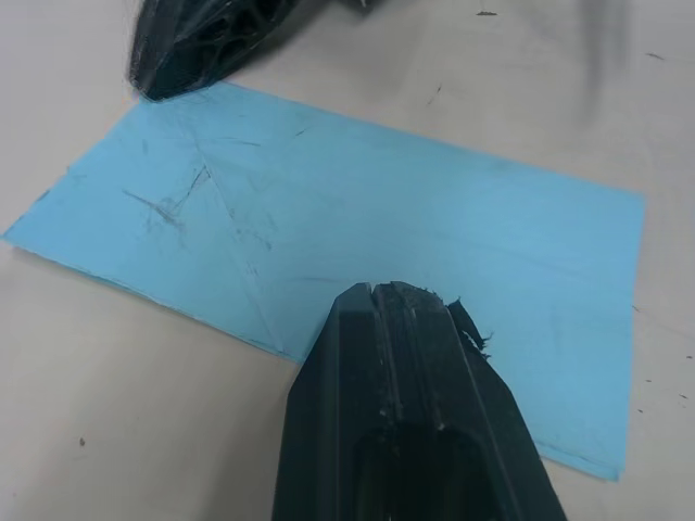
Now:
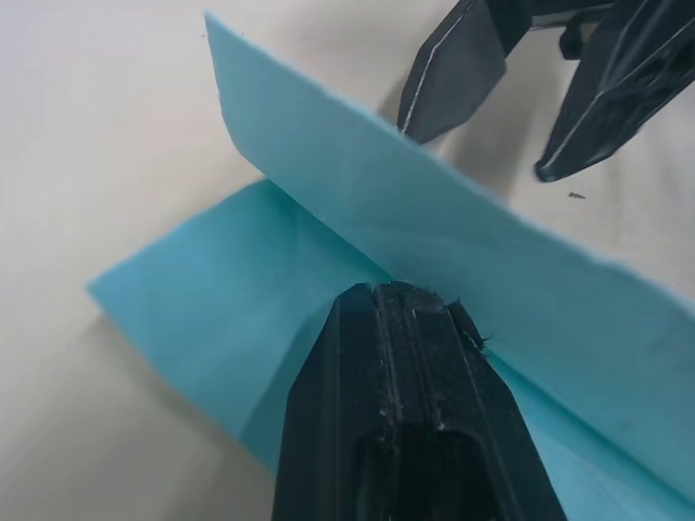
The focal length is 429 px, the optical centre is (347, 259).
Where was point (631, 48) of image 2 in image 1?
out of view
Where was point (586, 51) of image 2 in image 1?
out of view
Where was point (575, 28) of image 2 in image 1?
out of view
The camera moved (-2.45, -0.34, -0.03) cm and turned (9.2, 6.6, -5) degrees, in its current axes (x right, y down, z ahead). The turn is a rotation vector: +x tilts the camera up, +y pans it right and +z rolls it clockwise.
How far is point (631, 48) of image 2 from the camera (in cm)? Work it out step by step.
Match in image 1: out of view, so can't triangulate
Depth by eye ≈ 8.9 cm
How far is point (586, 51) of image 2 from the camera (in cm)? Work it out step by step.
Match in image 1: out of view, so can't triangulate
Depth by eye ≈ 9.4 cm
